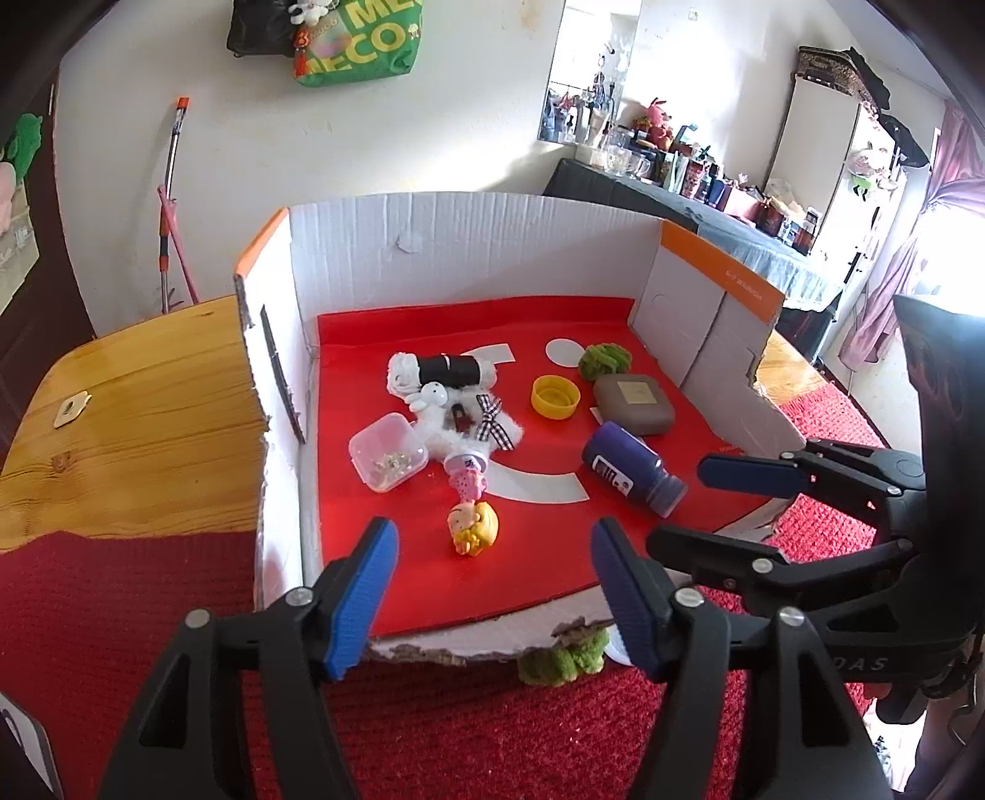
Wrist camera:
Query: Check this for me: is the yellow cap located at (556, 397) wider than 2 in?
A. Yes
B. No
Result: B
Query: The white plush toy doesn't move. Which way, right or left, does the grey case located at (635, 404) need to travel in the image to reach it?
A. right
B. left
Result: B
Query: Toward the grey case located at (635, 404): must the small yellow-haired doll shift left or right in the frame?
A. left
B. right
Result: B
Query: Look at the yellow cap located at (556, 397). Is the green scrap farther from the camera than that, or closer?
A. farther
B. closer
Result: B
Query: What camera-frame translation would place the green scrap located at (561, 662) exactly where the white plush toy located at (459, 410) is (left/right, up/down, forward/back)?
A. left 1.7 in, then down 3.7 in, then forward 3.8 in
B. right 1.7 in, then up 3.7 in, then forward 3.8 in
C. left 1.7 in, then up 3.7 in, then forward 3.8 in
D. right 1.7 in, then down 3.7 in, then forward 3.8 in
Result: C
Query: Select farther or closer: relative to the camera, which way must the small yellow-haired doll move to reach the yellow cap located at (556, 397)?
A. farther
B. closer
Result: A
